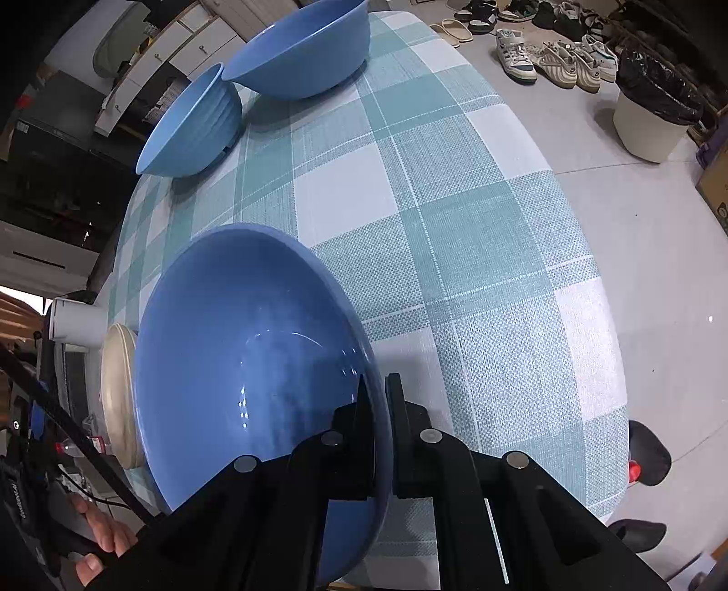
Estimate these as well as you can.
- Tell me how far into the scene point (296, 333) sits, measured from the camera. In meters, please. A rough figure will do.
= 0.16
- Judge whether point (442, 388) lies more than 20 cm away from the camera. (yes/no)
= no
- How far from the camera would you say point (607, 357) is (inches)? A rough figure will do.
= 5
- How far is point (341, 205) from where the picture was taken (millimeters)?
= 191
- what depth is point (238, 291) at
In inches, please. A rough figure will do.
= 6
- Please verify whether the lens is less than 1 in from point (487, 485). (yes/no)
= no
